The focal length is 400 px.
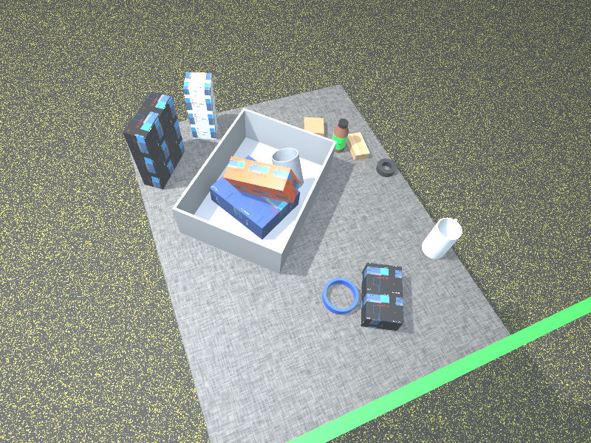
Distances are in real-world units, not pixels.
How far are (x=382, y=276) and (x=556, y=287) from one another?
4.292ft

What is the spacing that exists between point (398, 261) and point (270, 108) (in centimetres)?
67.6

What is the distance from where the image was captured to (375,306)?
96.9 centimetres

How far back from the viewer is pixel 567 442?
1.513m

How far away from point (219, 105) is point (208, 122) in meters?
1.147

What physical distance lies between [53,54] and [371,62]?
6.446 ft

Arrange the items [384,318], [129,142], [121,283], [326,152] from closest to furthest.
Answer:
[384,318]
[129,142]
[326,152]
[121,283]

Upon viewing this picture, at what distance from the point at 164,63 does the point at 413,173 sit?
162.9 cm

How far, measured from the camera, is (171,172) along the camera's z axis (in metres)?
1.196

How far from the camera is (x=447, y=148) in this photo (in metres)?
2.255

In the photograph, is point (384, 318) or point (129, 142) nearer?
point (384, 318)

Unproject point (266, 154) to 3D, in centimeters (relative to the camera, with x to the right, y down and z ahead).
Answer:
(-9.2, -21.2, 126.6)

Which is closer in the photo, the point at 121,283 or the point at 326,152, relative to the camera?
the point at 326,152

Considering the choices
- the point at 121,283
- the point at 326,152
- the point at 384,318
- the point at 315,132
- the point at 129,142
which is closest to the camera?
the point at 384,318

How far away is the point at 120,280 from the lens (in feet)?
5.606

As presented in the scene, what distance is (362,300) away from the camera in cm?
102.7

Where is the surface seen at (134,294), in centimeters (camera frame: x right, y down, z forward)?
(-67.9, 30.9, 168.0)

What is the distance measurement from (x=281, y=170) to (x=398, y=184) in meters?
0.444

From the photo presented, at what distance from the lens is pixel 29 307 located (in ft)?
5.315

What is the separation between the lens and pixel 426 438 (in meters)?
1.483

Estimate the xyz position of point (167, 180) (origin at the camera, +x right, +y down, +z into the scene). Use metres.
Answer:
(-0.379, -0.121, 1.181)

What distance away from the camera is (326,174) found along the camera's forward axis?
1.218m
